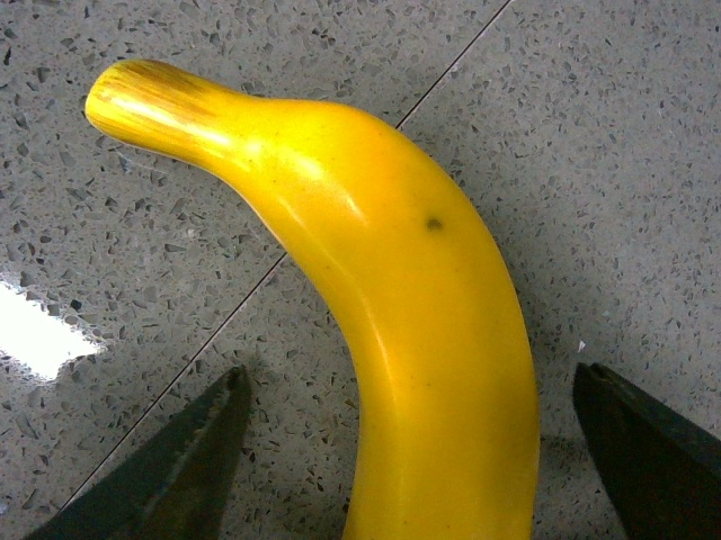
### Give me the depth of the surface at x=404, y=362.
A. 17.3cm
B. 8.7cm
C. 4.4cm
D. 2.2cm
B

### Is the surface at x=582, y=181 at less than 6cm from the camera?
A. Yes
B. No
B

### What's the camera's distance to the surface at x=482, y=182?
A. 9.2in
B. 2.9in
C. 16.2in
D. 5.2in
D

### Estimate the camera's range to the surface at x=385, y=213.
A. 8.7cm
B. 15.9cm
A

